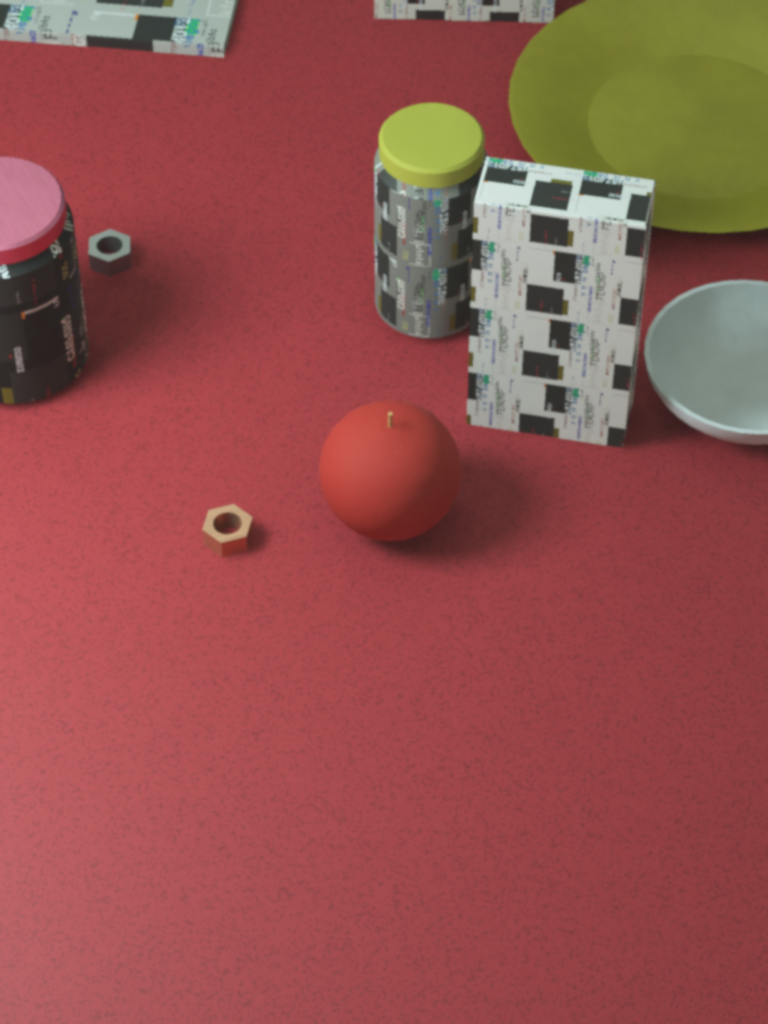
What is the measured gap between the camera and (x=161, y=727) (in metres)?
1.421

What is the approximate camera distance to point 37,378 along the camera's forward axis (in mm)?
1559

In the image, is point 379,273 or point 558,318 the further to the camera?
point 379,273

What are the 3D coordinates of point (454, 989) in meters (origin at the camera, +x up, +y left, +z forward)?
(-0.239, -0.035, 1.316)

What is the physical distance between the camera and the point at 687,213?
1668 mm

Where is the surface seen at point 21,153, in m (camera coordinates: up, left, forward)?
(0.235, 0.238, 1.724)

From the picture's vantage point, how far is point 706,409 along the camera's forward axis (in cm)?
156.9

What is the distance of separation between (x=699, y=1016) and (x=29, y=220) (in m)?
0.580

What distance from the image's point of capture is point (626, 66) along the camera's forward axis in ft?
5.823

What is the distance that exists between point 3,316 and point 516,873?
1.452 ft

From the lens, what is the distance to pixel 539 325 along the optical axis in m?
1.491

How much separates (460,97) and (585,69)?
3.40 inches

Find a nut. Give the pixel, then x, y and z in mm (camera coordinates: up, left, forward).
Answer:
(227, 520), at (-5, 90, 1509)

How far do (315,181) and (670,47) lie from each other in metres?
0.271

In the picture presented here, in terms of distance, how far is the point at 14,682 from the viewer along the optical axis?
1441 millimetres

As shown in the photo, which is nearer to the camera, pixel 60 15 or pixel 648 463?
pixel 648 463

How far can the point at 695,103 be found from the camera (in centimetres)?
175.1

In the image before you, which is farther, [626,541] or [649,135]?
[649,135]
